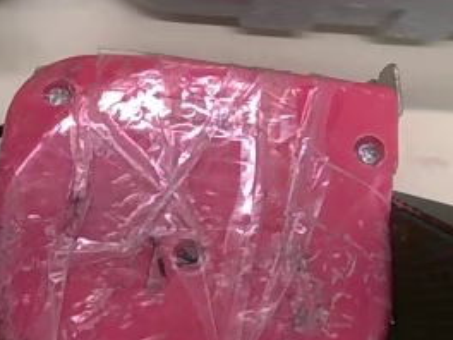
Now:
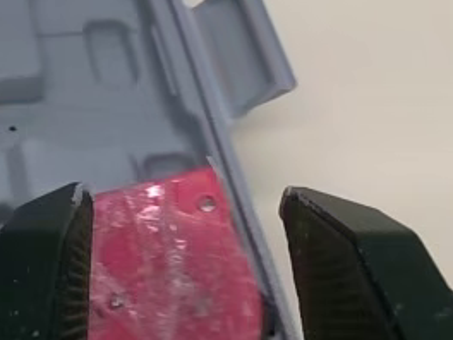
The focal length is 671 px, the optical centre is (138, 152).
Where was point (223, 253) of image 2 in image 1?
moved
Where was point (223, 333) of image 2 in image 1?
moved
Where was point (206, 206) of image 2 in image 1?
moved
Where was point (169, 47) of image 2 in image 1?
out of view
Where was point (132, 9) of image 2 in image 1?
out of view
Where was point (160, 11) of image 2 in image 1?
out of view
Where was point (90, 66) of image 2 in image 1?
out of view
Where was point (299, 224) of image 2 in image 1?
on the gripper
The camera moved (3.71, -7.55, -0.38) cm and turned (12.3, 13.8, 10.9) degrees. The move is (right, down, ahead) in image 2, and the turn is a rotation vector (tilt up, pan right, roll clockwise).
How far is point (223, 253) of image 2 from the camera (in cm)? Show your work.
In image 1: it moved, so can't triangulate
Estimated depth ~ 15.2 cm
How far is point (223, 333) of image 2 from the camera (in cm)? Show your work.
In image 1: it moved, so can't triangulate
Estimated depth ~ 14.1 cm
